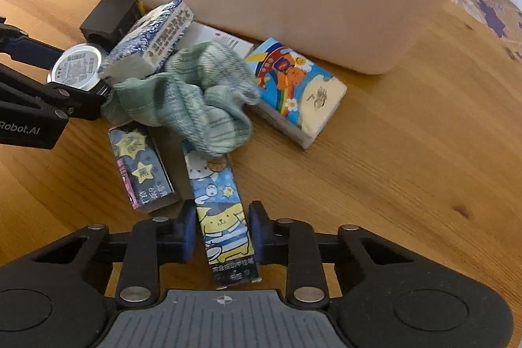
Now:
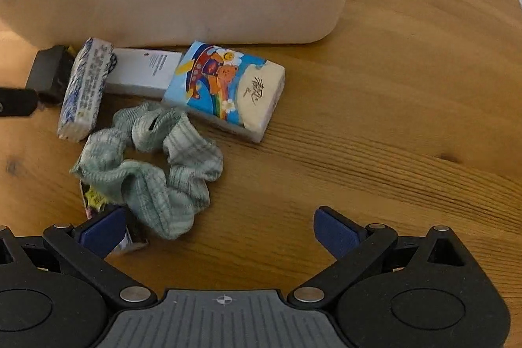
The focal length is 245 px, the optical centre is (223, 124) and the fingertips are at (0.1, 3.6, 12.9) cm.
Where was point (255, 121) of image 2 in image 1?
[312, 125]
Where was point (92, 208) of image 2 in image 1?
[124, 158]
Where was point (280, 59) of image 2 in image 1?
[342, 80]
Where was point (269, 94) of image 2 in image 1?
[329, 106]
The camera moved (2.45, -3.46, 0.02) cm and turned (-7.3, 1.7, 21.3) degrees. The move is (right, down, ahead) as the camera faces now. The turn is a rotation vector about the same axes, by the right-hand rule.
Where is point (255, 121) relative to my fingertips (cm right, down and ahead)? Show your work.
In image 1: (312, 125)
Lens distortion: small
With the camera's turn undone = (312, 125) rotated by (7.3, -1.7, -21.3) degrees = (294, 63)
Shift in y = 63 - 121 = -58 px
Pixels from centre = 63 - 124 = -61 px
Depth = (focal length * move down - pixels from centre * move ahead) / shift = (245 * (-3.46) - (-61) * 0.02) / (-58) = (-847.7 - (-1.22)) / (-58) = -846.48 / (-58) = 14.6 cm
Right of the camera = (x - centre x) * depth / focal length = (255 - 223) * 14.6 / 245 = 1.9 cm
Down from the camera = (y - centre y) * depth / focal length = (121 - 124) * 14.6 / 245 = -0.2 cm
From the fingertips = (right, down, depth) - fingertips = (1.9, -0.2, 14.6) - (0.1, 3.6, 12.9) = (1.8, -3.8, 1.7) cm
Would the fingertips close on that exact spot? no
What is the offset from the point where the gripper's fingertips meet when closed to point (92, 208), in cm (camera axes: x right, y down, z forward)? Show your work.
In image 1: (124, 158)
Lens distortion: too large to triangulate
Depth: about 14.0 cm
Right of the camera: about -8.8 cm
Down from the camera: about 5.6 cm
From the fingertips = (right, down, depth) - fingertips = (-8.8, 5.6, 14.0) - (0.1, 3.6, 12.9) = (-8.9, 2.0, 1.1) cm
Would the fingertips close on that exact spot? no
